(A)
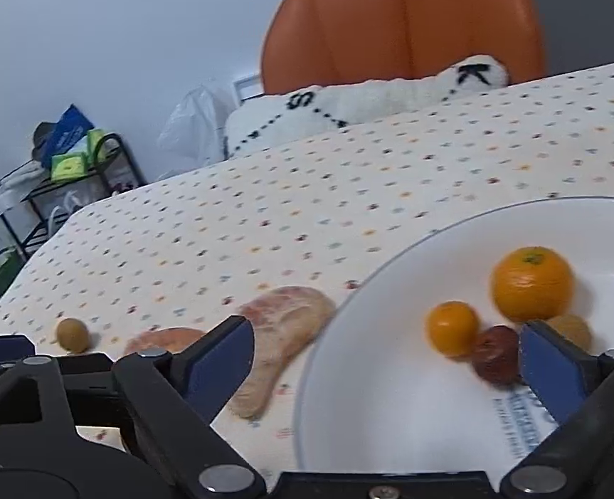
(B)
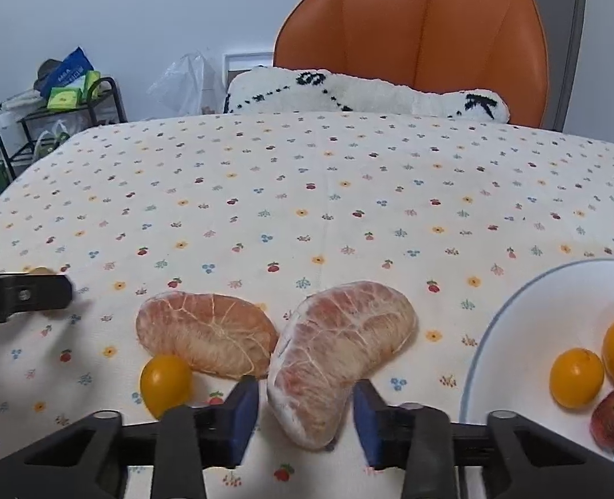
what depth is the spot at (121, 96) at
I'd estimate 1680 mm.
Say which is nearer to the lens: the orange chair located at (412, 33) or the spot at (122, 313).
the spot at (122, 313)
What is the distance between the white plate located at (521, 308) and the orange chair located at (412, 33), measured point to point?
I get 650 mm.
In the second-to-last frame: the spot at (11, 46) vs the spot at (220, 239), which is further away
Probably the spot at (11, 46).
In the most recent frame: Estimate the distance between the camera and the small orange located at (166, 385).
Estimated at 162 mm.
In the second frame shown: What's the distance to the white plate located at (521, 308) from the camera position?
The depth is 160 mm.
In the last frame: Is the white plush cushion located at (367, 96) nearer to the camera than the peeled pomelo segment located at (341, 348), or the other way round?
The peeled pomelo segment is nearer the lens.
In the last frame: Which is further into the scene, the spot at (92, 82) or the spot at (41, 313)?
Probably the spot at (92, 82).
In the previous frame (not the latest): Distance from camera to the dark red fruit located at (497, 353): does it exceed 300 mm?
No.
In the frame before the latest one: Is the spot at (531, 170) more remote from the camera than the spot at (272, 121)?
No.
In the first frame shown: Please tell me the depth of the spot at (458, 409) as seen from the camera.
Estimated at 217 mm.
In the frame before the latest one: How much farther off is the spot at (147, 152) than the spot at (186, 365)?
It's 1861 mm deeper.
